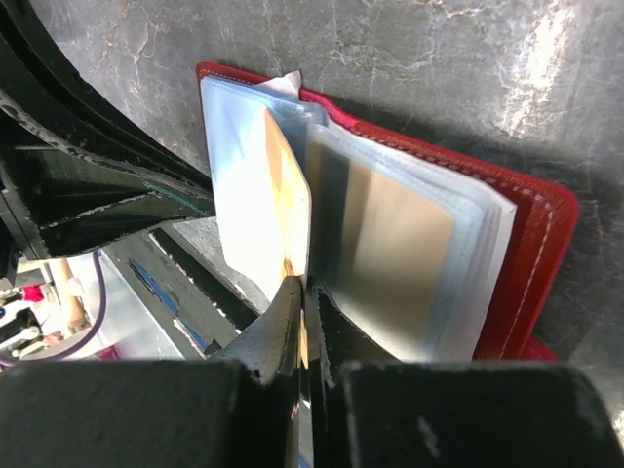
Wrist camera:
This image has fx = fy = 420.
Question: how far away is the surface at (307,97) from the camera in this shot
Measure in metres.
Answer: 0.139 m

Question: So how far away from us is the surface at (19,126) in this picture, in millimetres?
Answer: 144 mm

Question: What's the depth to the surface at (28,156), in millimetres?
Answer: 157 mm

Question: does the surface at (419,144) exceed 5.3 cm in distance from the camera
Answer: yes

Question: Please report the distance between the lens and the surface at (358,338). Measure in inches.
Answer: 3.5 in

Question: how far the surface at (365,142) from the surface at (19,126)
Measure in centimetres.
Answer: 11.9 cm

